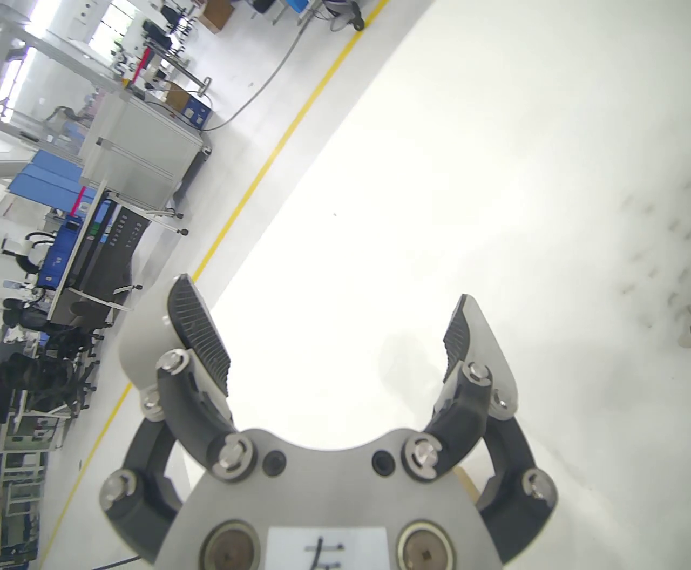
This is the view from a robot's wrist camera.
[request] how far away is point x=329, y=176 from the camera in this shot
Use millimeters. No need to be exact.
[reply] Around 341 mm
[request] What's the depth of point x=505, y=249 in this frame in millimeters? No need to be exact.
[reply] Around 200 mm
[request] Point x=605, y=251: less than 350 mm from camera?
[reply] Yes
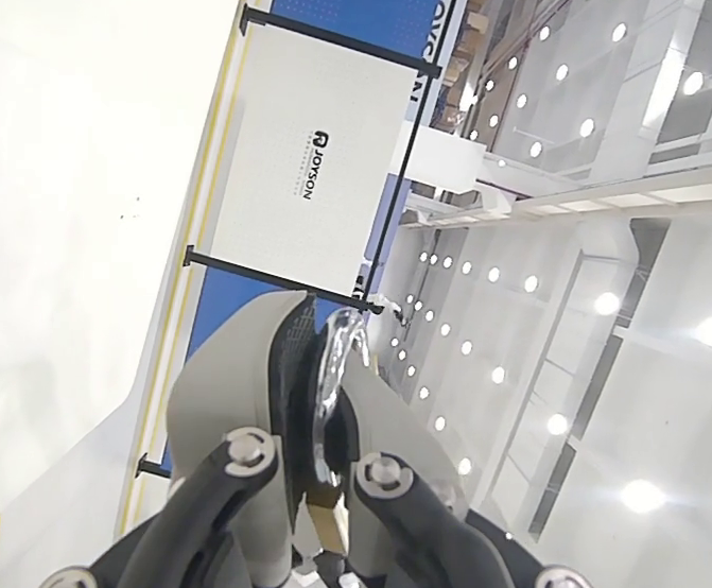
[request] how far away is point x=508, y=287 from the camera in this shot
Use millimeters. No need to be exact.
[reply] Around 11027 mm
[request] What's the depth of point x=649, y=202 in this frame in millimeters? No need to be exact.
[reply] Around 8664 mm
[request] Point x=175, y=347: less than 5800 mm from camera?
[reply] Yes
